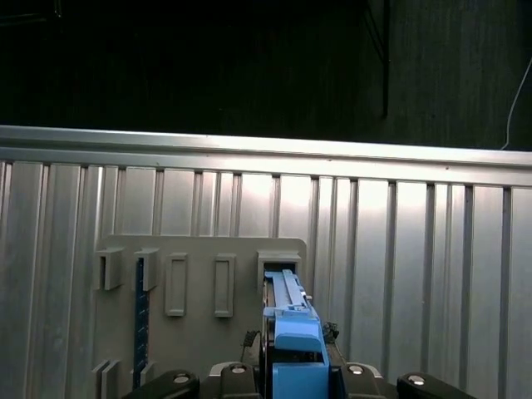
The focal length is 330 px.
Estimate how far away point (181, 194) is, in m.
0.331
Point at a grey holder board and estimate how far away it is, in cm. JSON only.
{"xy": [205, 293], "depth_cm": 31.8}
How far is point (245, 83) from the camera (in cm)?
111.3
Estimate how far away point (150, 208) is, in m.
0.331
